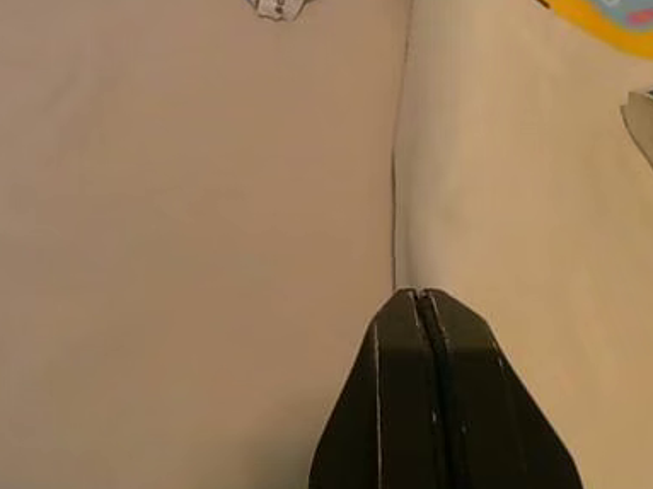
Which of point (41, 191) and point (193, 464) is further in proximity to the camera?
point (41, 191)

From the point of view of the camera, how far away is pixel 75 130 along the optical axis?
256mm

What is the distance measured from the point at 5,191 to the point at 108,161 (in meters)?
0.035

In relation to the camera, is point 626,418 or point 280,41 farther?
point 280,41

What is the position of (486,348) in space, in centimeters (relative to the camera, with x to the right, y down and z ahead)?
(2.0, 1.3, 8.3)

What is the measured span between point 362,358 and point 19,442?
6.46 inches

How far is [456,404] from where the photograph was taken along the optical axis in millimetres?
75

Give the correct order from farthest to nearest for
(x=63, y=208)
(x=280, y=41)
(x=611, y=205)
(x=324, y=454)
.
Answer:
1. (x=280, y=41)
2. (x=63, y=208)
3. (x=611, y=205)
4. (x=324, y=454)

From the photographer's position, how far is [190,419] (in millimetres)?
214

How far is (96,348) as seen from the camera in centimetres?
22.1

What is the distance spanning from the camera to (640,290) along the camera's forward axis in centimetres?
19.2

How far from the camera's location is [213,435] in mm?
212

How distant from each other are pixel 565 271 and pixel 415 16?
13.3 cm

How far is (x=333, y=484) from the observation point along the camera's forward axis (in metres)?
0.071

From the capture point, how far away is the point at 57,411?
0.214m

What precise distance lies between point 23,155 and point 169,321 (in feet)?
0.274

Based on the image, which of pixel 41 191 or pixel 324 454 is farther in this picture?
pixel 41 191

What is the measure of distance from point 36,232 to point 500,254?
15.4 centimetres

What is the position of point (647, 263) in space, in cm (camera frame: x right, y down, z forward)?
(9.5, 0.5, 19.7)

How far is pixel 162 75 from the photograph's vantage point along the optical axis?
272mm

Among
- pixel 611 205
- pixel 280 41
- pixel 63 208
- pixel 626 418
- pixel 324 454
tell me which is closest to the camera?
pixel 324 454

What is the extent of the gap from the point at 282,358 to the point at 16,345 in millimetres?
83

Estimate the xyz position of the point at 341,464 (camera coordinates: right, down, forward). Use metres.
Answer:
(0.002, 0.023, 0.073)
